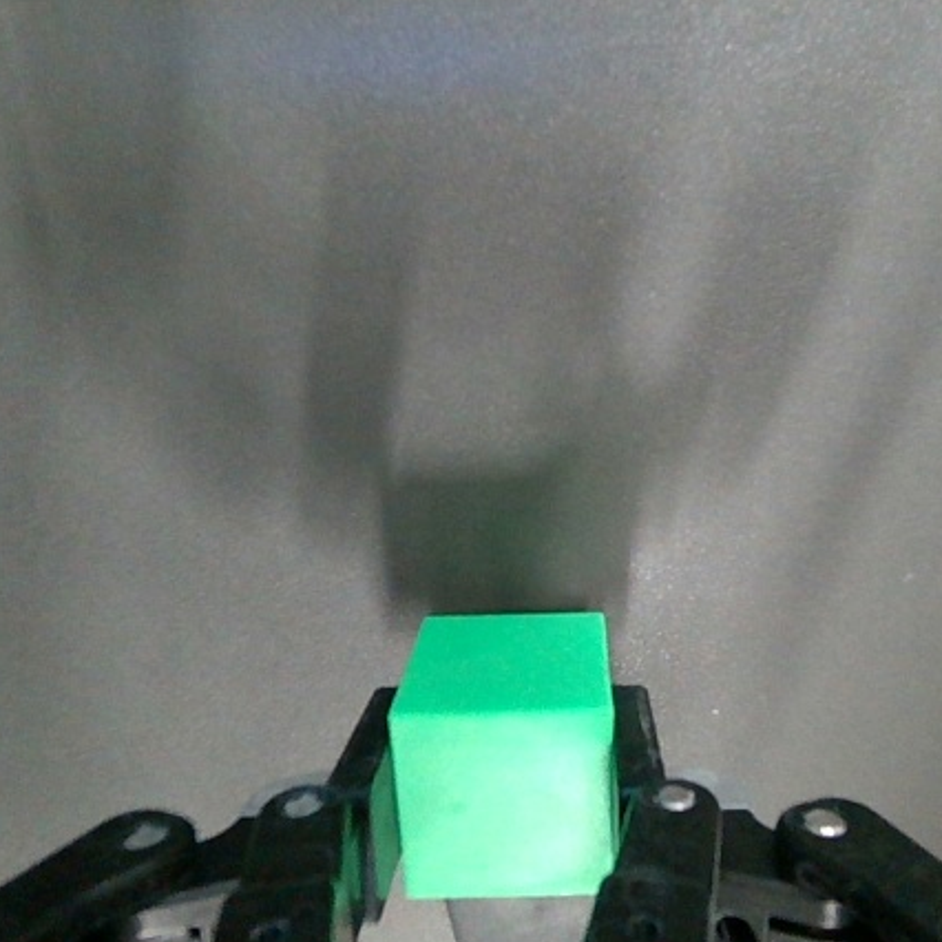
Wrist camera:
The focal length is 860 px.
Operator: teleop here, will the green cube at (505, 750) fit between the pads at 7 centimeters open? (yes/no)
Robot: yes
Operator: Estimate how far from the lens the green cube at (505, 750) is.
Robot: About 13.6 centimeters from the camera.
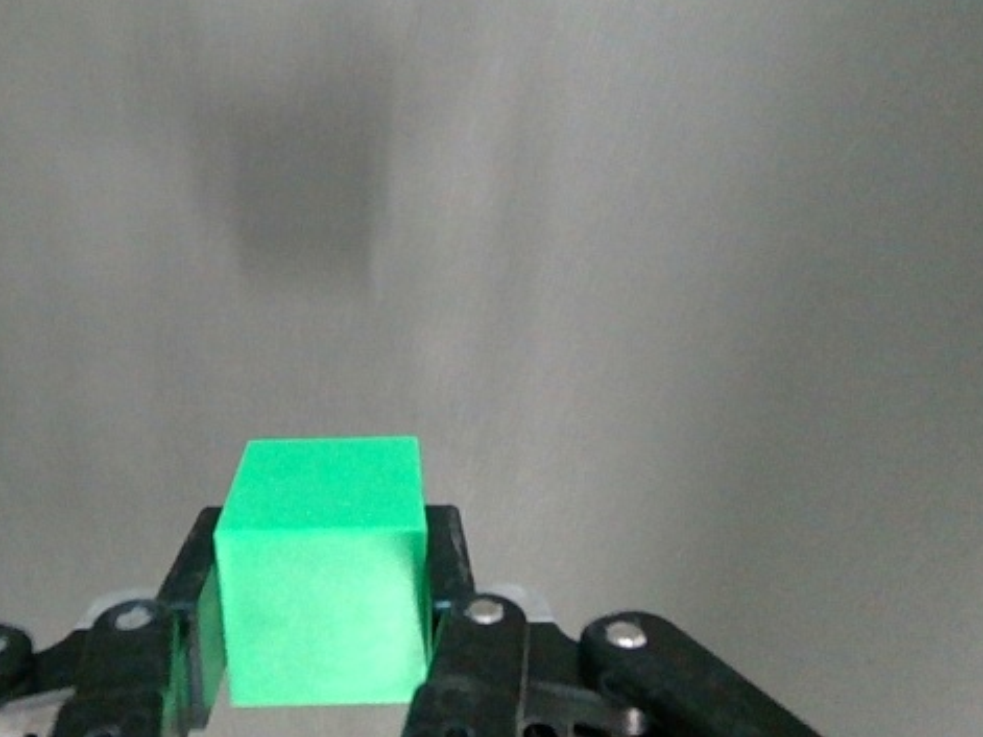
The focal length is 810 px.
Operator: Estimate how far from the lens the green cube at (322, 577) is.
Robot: About 13.4 centimeters from the camera.
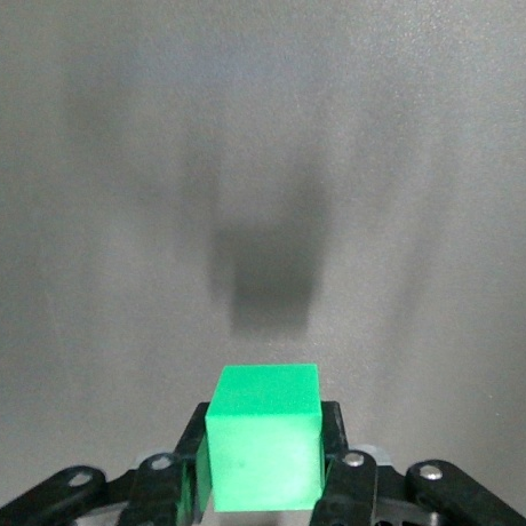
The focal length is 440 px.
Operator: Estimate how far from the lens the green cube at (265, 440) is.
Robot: About 13.5 centimeters from the camera.
